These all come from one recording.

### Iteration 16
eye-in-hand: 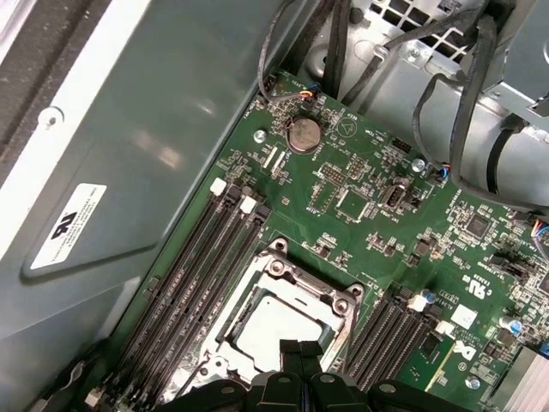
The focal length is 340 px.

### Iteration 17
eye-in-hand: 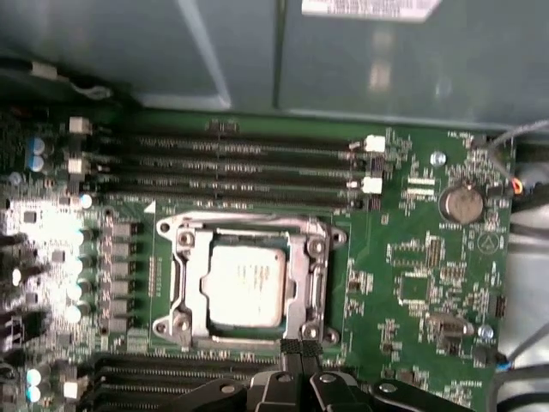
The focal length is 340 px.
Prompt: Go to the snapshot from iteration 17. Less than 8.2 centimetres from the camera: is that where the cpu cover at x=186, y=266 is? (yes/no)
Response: No

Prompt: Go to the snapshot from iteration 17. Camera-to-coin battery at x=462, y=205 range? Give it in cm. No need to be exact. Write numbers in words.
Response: Eighteen centimetres

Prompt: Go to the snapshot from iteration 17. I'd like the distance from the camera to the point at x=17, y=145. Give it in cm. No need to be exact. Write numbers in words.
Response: Eighteen centimetres

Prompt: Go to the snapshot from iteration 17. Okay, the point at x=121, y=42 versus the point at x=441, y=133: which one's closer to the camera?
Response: The point at x=121, y=42

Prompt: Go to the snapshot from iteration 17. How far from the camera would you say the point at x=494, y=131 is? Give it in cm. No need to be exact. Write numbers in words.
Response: Eighteen centimetres

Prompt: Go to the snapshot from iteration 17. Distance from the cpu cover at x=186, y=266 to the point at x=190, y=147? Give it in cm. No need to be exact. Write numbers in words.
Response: Six centimetres

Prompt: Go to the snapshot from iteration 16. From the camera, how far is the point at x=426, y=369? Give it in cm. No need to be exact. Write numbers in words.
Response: Twenty-one centimetres

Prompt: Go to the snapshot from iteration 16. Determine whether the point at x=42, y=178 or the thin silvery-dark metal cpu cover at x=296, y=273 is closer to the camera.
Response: The point at x=42, y=178

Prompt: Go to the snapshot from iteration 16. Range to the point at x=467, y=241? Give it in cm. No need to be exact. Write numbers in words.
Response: Twenty-one centimetres

